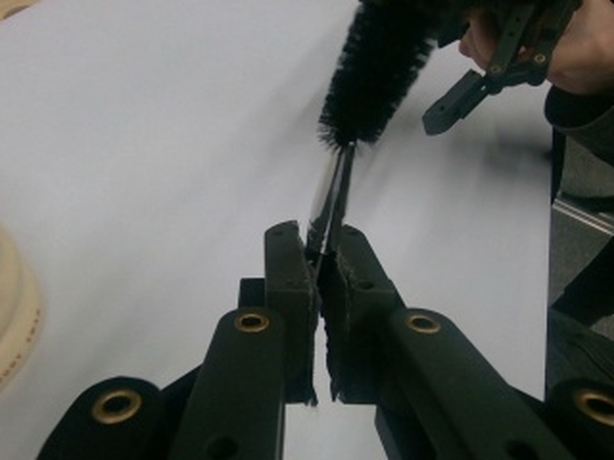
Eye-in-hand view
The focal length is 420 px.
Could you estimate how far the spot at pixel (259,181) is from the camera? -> Around 31.4 centimetres
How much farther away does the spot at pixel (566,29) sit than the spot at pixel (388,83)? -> Around 20.2 centimetres
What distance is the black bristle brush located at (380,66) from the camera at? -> Around 7.9 centimetres
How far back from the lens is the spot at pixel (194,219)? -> Around 28.0 centimetres
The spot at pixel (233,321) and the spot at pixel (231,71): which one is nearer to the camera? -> The spot at pixel (233,321)
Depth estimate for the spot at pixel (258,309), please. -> Around 7.8 centimetres
